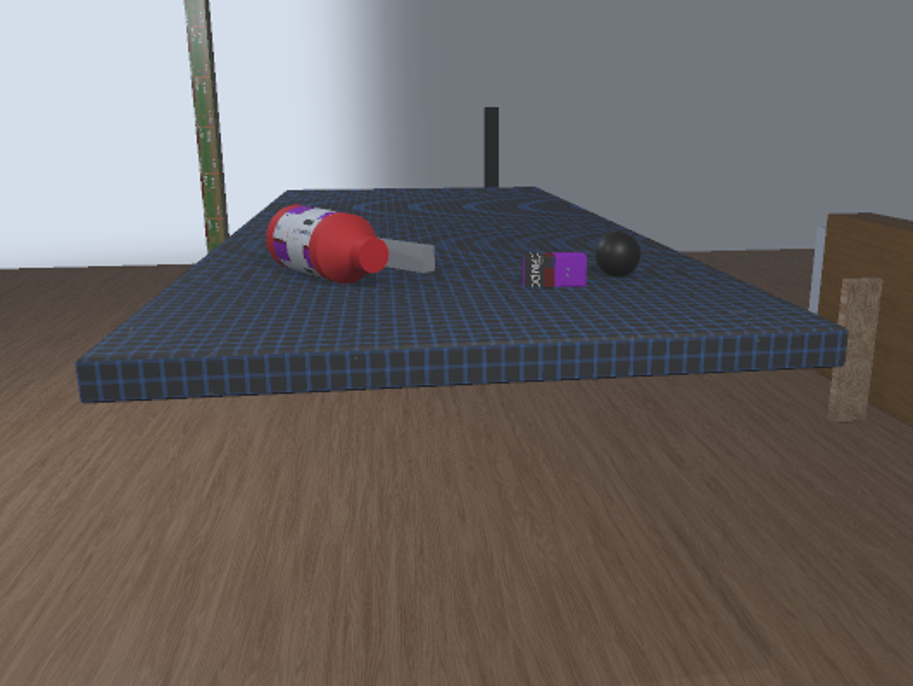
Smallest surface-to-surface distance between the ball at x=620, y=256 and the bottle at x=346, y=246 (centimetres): 19.2 cm
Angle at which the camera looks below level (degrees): 16°
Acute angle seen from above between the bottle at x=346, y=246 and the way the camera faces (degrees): 38°
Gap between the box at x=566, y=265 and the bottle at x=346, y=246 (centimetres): 11.7 cm
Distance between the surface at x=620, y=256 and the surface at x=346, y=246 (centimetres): 24.4 cm
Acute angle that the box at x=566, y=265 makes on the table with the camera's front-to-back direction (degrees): 87°
